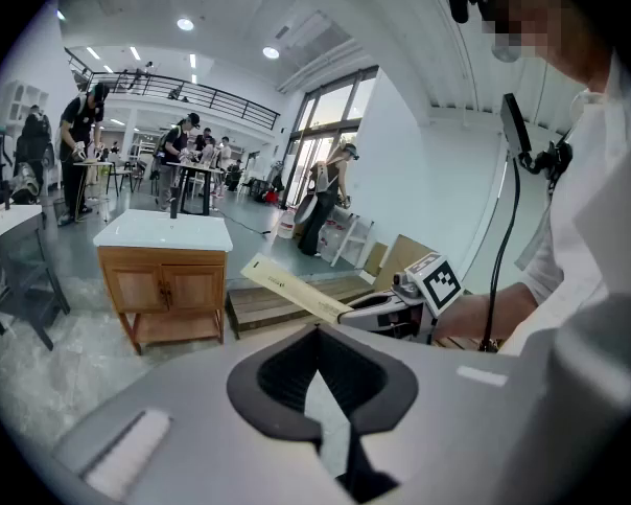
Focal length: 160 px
**Question:** distance from camera to the spot at [379, 189]? No need to be exact.
**Answer:** ~2.0 m

**Question:** Estimate how far from the lens the spot at [451, 240] is. No need to be exact.
**Answer:** ~1.4 m

**Question:** What's the distance from my viewpoint to the spot at [381, 120]? No need to be exact.
**Answer:** ~1.9 m

**Question:** Is the distance from the camera to the spot at [366, 230] greater than the distance to the spot at [200, 188]? Reply YES or NO.
**Answer:** NO

**Question:** If I'm looking through this camera, how far away is the spot at [409, 125]? No need to be exact.
**Answer:** ~1.6 m

**Question:** Report the depth value at the spot at [335, 259]. No need to be exact.
**Answer:** ~1.9 m

**Question:** how far is it the spot at [200, 188] to the spot at [381, 120]
No need to be exact.
**Answer:** ~3.8 m

